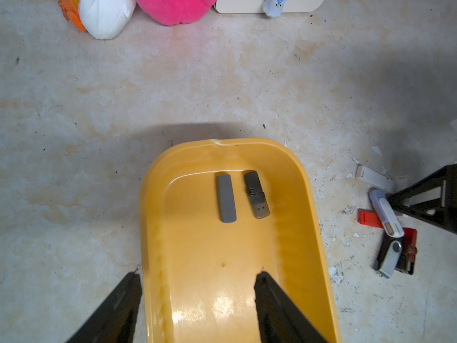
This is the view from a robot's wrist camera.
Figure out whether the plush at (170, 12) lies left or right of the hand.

left

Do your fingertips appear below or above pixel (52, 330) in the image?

above

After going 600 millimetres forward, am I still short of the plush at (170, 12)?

no

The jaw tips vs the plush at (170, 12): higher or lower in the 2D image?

lower

